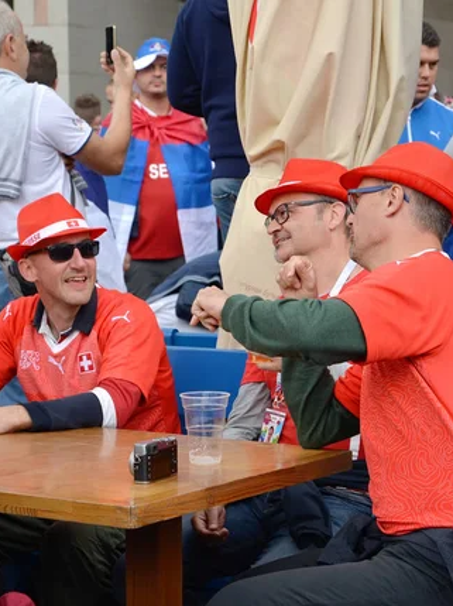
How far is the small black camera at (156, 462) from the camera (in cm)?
325.4
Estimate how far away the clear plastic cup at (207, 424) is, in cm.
352.1
